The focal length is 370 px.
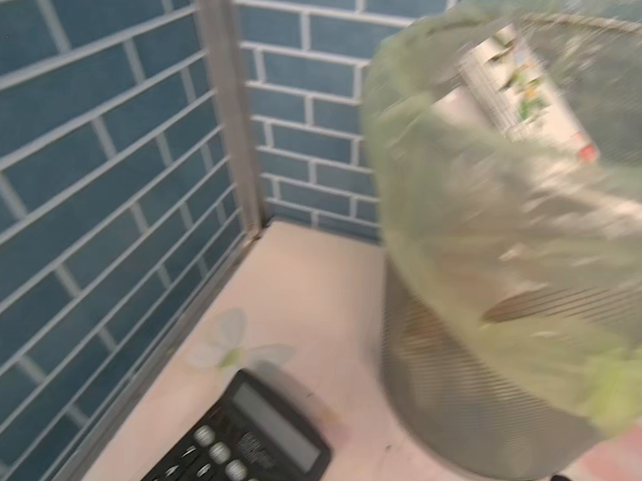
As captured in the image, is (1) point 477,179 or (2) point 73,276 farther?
(2) point 73,276

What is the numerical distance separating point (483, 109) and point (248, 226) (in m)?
0.443

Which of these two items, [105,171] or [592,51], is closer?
[592,51]

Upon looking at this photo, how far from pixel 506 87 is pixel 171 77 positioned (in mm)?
343

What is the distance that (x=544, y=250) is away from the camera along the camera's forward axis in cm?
10.9

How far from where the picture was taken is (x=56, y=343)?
0.353m

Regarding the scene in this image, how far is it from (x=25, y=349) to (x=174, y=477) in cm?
16.0

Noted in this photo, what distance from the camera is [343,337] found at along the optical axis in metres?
0.424

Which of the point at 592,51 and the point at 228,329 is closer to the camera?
the point at 592,51

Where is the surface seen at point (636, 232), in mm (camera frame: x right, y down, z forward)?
(89, -2, 95)

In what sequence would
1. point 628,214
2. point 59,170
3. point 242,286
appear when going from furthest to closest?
point 242,286
point 59,170
point 628,214

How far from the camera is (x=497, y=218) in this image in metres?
0.116

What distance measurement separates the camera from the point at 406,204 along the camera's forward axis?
0.148 metres

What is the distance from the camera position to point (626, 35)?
27.2cm

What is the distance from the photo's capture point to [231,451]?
0.313 m

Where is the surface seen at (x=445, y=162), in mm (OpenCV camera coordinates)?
(44, -24, 128)

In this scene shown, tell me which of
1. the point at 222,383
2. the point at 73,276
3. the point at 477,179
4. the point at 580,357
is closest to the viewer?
the point at 477,179

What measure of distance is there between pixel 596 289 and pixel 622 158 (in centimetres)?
26.2

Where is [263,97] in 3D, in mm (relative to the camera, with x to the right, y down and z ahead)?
(-72, -171, 517)

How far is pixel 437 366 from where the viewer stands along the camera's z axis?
0.780ft

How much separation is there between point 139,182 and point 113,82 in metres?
0.089

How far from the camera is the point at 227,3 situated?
453 millimetres

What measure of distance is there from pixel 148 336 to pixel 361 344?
25.8 centimetres
